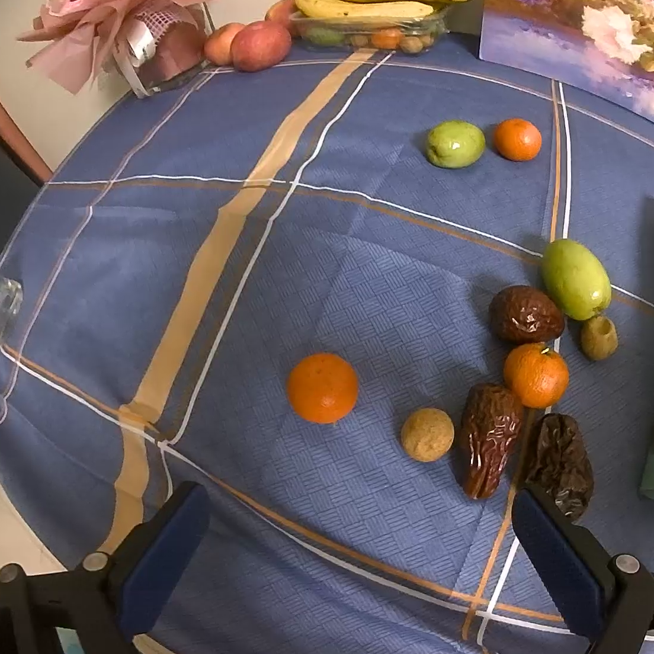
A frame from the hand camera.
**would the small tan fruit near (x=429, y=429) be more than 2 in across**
No.

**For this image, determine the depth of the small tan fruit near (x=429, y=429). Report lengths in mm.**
169 mm.

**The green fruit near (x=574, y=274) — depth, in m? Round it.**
0.17 m.

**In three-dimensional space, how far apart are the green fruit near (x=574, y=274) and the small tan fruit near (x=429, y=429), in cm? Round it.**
12 cm.

